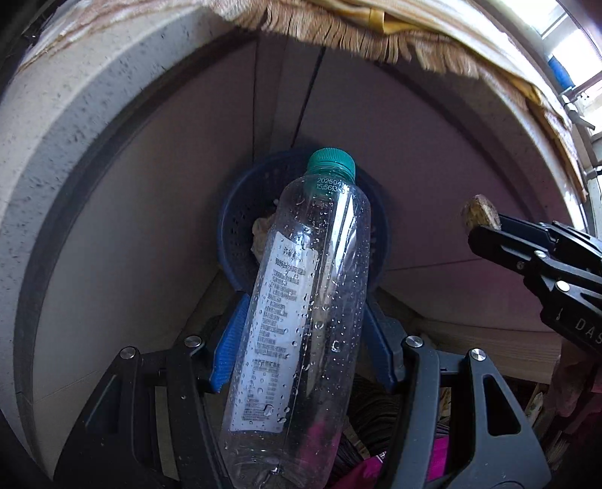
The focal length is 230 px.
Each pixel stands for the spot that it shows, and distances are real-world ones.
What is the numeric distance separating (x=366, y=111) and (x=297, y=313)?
23.9cm

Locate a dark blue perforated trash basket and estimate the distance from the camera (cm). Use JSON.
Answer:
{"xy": [240, 210], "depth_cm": 36.5}

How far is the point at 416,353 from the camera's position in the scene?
0.212 ft

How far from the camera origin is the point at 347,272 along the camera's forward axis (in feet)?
0.318

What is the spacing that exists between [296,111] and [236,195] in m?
0.150

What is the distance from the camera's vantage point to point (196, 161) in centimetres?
23.0

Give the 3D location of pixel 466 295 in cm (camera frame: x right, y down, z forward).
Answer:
(38.0, 13.0, 42.8)

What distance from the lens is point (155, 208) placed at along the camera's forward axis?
20.9cm

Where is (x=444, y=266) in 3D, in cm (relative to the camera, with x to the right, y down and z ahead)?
(28.0, 5.2, 39.3)

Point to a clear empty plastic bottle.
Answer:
(301,312)

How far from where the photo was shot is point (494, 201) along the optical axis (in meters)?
0.199

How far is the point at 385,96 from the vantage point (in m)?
0.197

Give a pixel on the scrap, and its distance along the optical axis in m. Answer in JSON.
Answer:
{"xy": [480, 214], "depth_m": 0.108}

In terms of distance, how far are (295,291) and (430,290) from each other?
56.4cm

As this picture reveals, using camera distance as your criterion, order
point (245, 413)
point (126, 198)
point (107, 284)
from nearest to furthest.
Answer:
point (245, 413) < point (126, 198) < point (107, 284)

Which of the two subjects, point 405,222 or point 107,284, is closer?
point 107,284

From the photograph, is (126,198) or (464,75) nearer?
(464,75)

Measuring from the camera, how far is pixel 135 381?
0.049 metres

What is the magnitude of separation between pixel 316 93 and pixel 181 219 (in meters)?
0.237

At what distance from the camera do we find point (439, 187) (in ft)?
0.834
